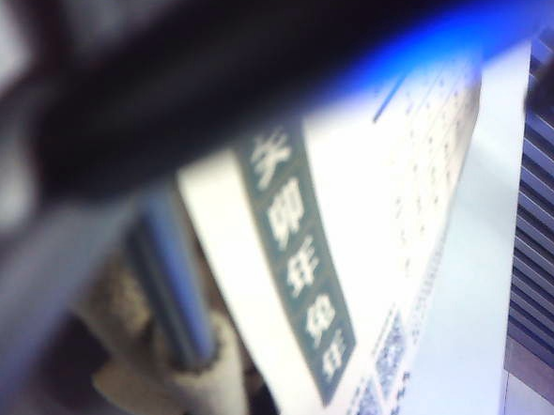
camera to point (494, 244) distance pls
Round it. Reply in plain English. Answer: The range from the camera to point (494, 244) is 27 cm.
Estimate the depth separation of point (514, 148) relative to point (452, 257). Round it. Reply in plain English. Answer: Point (514, 148) sits deeper in the scene than point (452, 257), by 9 cm.
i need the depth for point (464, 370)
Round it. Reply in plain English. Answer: The camera depth at point (464, 370) is 21 cm.
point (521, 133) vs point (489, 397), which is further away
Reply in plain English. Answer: Between point (521, 133) and point (489, 397), the one lying at greater depth is point (521, 133).
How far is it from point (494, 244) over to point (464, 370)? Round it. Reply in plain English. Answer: The Euclidean distance from point (494, 244) to point (464, 370) measures 9 cm.
